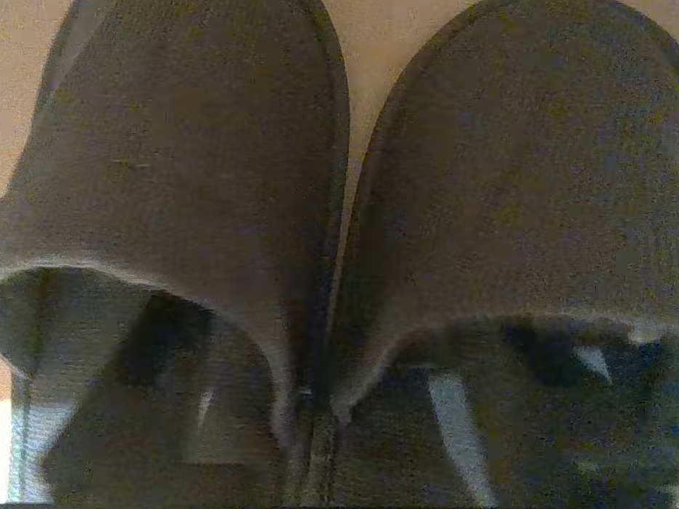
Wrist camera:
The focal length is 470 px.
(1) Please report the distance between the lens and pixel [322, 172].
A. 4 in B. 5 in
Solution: B. 5 in
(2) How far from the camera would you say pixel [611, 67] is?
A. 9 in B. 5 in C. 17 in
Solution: B. 5 in
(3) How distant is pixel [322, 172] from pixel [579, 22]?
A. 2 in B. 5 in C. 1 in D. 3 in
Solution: D. 3 in
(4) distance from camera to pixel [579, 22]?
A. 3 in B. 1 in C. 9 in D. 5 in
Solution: D. 5 in
